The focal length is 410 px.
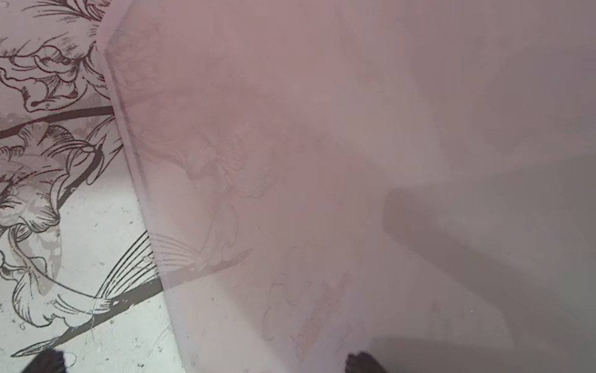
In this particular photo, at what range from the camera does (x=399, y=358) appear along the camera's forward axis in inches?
4.15

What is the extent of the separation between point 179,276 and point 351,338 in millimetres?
94

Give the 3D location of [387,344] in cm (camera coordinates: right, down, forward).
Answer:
(1.9, 3.4, 10.7)

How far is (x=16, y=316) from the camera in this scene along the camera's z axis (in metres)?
0.171

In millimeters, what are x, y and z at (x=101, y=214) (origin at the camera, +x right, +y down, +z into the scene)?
(-96, 13, 187)

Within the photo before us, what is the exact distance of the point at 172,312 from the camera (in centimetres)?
19.7

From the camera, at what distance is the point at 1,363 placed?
0.168m

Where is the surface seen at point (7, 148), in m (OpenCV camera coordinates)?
(-0.137, -0.016, 0.170)

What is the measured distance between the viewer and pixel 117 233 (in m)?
0.190

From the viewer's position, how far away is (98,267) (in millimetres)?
186

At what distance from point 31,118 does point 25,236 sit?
0.053m

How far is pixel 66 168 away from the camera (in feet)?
0.594

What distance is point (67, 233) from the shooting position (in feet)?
0.593

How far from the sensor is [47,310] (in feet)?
0.578
